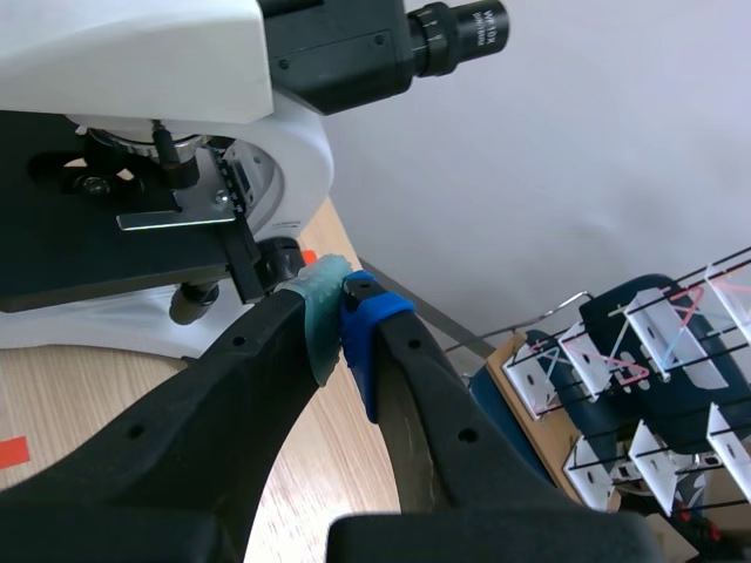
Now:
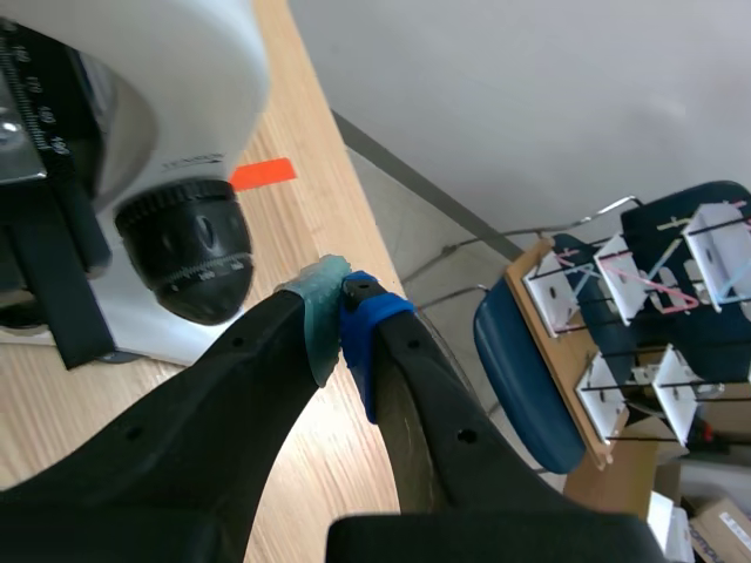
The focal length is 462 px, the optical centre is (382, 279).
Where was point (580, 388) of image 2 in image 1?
[567, 468]
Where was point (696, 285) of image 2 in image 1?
[649, 361]
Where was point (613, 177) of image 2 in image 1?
[569, 280]
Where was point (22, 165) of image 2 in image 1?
[226, 214]
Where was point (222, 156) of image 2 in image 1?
[299, 223]
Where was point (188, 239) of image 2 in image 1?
[279, 267]
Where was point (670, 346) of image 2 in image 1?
[641, 421]
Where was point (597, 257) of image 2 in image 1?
[561, 341]
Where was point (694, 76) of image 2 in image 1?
[613, 196]
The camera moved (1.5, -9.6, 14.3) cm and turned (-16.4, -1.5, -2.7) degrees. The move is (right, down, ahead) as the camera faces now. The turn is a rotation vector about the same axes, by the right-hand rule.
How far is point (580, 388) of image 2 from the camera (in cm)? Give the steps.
In image 1: (567, 468)
Lens distortion: small
With the camera's turn undone = (567, 468) rotated by (16.4, 1.5, 2.7) degrees = (562, 336)
Shift in y = 336 - 388 = -52 px
Pixels from centre = 336 - 279 = 57 px
Depth = (focal length * move down - pixels from centre * move ahead) / shift = (462 * (-9.6) - 57 * 14.3) / (-52) = (-4435.2 - 815.1) / (-52) = -5250.3 / (-52) = 101.0 cm
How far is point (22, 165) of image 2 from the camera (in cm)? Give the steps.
In image 1: (226, 214)
Lens distortion: small
With the camera's turn undone = (226, 214) rotated by (16.4, 1.5, 2.7) degrees = (233, 63)
Shift in x = 233 - 22 = 211 px
Pixels from centre = 233 - 382 = -149 px
Depth = (focal length * move right - pixels from centre * move ahead) / shift = (462 * 1.5 - (-149) * 14.3) / 211 = (693 - (-2130.7)) / 211 = 2823.7 / 211 = 13.4 cm
